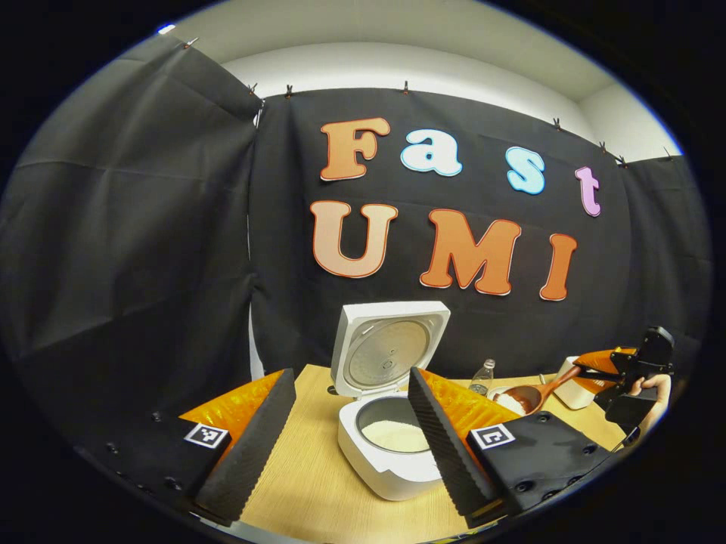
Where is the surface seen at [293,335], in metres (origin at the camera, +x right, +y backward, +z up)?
(-0.313, -1.023, -0.327)

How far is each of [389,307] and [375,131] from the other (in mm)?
817

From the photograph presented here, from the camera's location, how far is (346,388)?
43.4 cm

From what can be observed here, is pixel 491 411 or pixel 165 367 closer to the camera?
pixel 491 411

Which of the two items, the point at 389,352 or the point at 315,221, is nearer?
the point at 389,352

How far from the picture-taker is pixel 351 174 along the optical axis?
85.1 cm

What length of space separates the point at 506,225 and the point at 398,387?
72.5cm

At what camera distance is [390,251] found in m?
0.86

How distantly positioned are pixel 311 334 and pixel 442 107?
1.26 meters

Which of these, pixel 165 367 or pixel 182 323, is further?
pixel 182 323

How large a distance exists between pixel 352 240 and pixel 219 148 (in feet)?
2.15

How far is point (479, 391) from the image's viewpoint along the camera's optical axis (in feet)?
1.78

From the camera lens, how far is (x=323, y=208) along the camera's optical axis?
886 mm

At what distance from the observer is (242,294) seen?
2.974 ft

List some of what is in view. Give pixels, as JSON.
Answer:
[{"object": "spoon", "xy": [532, 397]}, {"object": "rice cooker", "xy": [389, 446]}]

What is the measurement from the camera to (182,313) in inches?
22.99

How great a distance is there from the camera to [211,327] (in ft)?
2.36

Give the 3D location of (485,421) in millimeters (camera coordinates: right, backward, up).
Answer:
(54, -75, -73)
